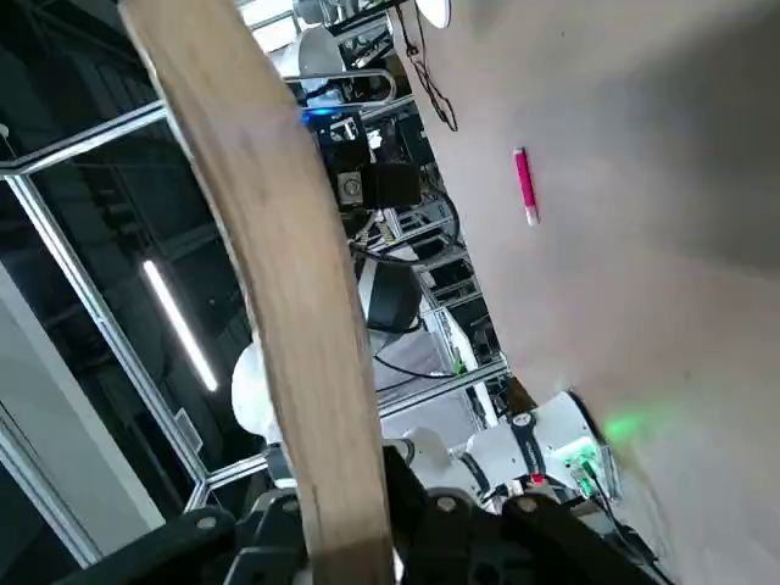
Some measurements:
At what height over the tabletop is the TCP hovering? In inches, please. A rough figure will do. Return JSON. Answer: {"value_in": 12}
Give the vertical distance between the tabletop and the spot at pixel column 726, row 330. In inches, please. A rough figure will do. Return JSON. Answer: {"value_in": 0}
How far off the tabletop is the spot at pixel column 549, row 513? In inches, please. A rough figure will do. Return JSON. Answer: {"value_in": 10}
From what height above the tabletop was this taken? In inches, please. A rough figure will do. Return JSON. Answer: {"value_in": 11}
